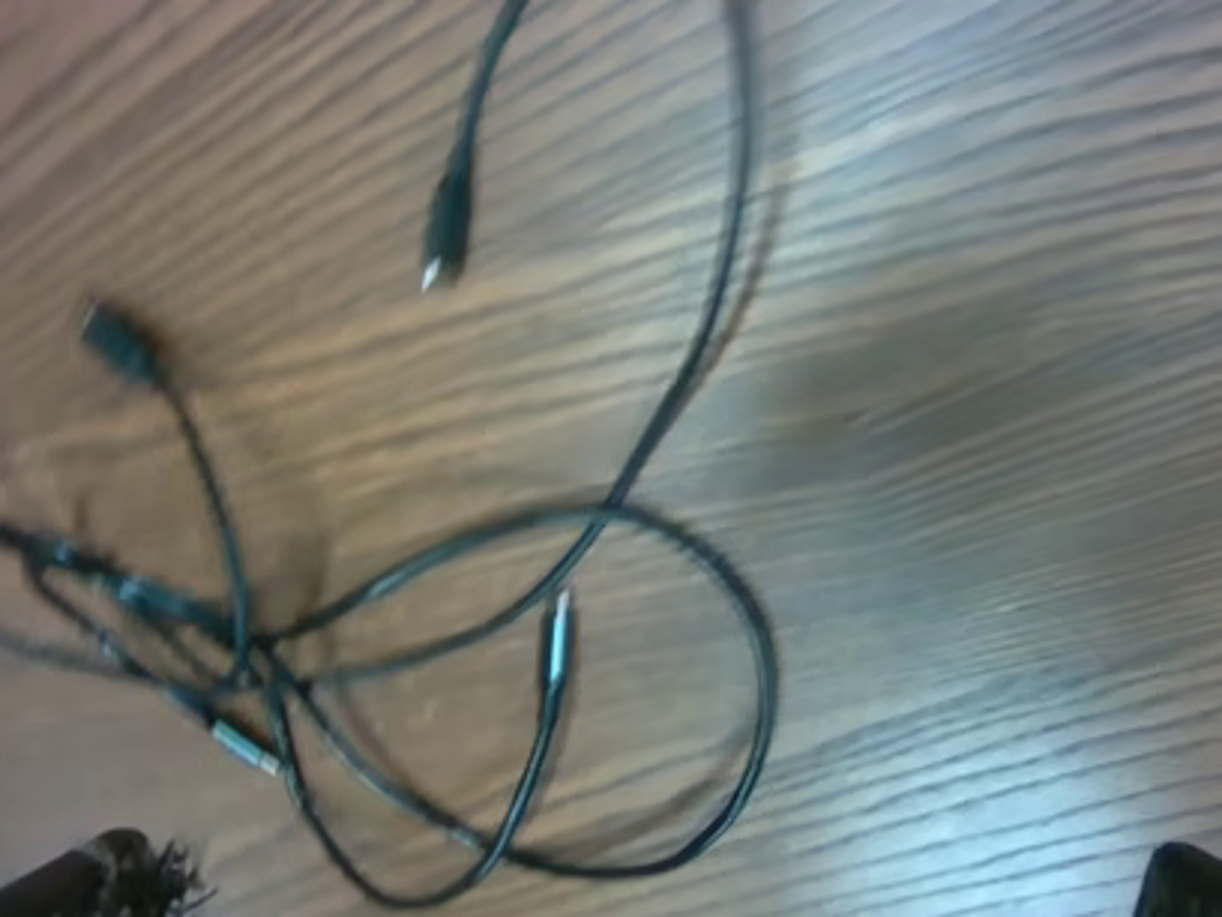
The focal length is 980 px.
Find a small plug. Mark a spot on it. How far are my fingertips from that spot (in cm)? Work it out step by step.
Where the fingertips would meet: pixel (666, 891), depth: about 9.5 cm
Small plug: pixel (115, 334), depth: about 31.8 cm
Ahead = object depth - fingertip depth = 31.8 - 9.5 = 22.3 cm
Right of the fingertips: about -18.2 cm
Down from the fingertips: about -10.1 cm
Straight-line distance = sqrt(ahead^2 + right^2 + down^2) = sqrt(22.3^2 + (-18.2)^2 + (-10.1)^2) = 30.5 cm
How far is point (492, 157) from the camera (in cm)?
28.5
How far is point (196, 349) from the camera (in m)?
0.324
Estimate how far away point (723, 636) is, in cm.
31.1
